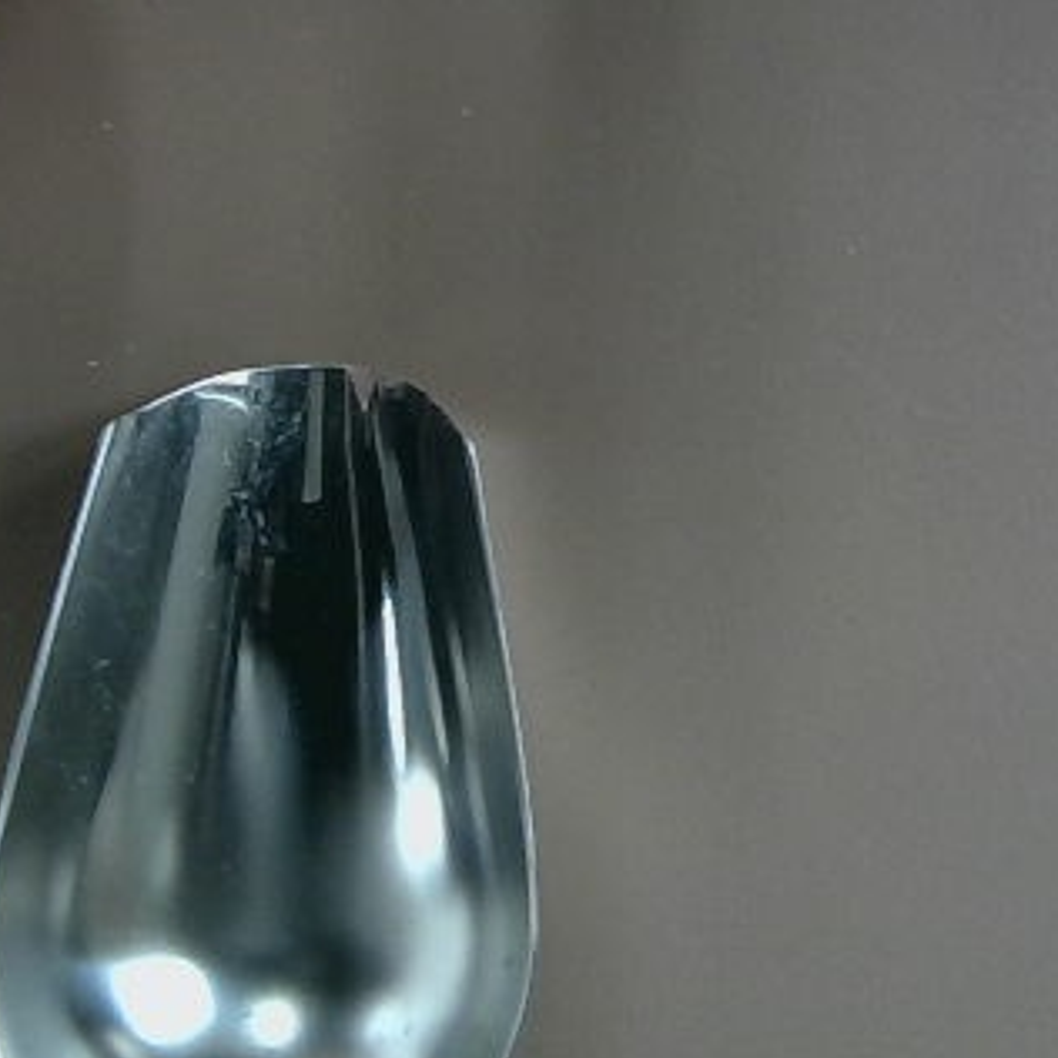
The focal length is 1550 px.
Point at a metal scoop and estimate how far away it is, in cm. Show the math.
Location: (256, 905)
Edge pixels: (11, 766), (520, 766)
Size in the image = 520 − 11 = 509 px
Actual size ≈ 9.0 cm
Depth = focal length × actual size ÷ size in the image = 1550 × 9.0 ÷ 509 = 27.4 cm
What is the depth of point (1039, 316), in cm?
29.6
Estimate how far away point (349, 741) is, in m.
0.283
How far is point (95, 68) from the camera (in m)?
0.308
